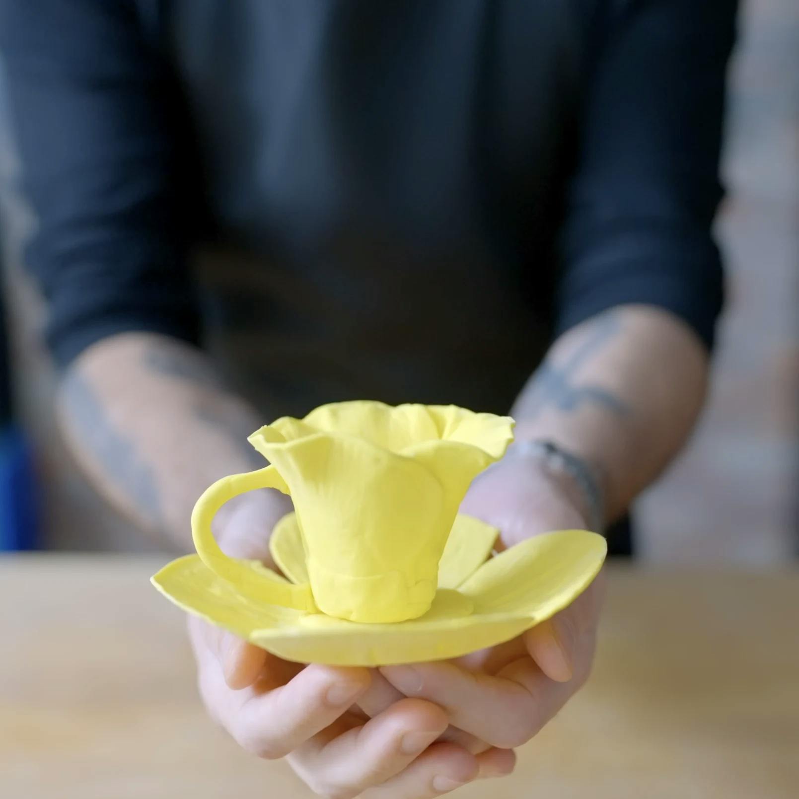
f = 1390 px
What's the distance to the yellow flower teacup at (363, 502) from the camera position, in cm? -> about 45.6cm
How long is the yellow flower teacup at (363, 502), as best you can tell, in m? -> about 0.110m
